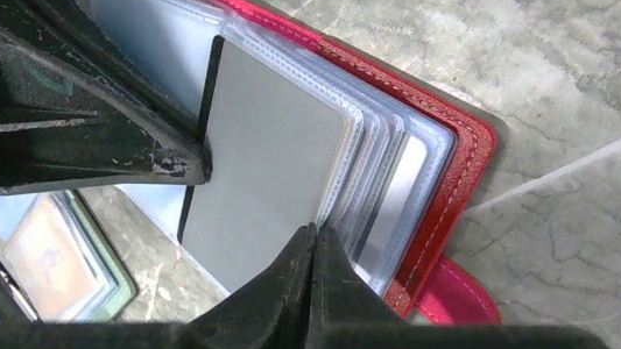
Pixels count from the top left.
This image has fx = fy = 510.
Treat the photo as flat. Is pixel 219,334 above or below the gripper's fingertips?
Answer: below
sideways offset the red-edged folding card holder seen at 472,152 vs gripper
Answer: 40 mm right
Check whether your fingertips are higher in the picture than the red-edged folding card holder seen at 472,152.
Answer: no
